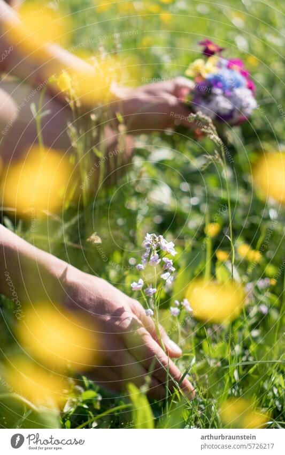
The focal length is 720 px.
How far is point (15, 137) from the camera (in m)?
0.904
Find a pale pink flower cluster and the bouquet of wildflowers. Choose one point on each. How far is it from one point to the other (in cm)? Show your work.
Pale pink flower cluster: at (154, 260), depth ≈ 68.2 cm
Bouquet of wildflowers: at (221, 87), depth ≈ 90.5 cm
Difference in the image plane ≈ 22.6 cm
Depth difference = 90.5 − 68.2 = 22.3 cm
Total distance = √(difference in the image plane² + depth difference²) = √(22.6² + 22.3²) = 31.7 cm
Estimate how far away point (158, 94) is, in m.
0.944
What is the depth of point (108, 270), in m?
0.826
